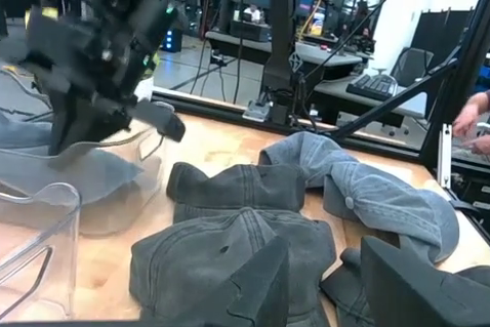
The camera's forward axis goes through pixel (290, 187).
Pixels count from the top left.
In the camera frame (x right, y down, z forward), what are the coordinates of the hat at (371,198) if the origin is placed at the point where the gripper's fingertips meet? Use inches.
(3.5, -0.2, 11.6)

